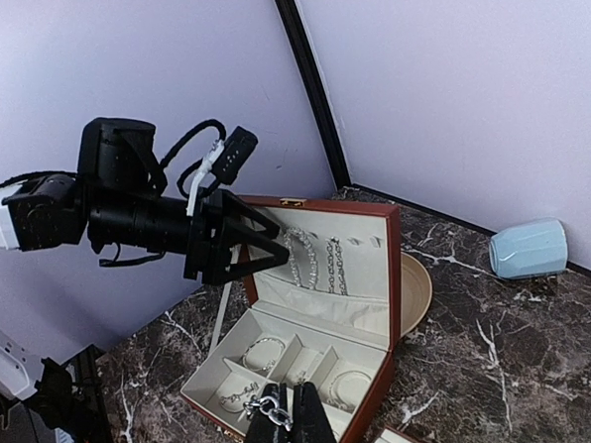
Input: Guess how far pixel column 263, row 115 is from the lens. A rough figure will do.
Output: 71 cm.
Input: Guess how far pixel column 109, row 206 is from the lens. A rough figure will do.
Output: 27 cm.
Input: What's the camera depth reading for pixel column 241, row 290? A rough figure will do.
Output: 63 cm.
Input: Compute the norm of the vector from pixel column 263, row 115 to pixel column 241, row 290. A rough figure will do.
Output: 37 cm.
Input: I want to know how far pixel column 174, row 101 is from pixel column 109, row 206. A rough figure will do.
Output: 39 cm.
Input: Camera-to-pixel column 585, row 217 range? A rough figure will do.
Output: 38 cm.
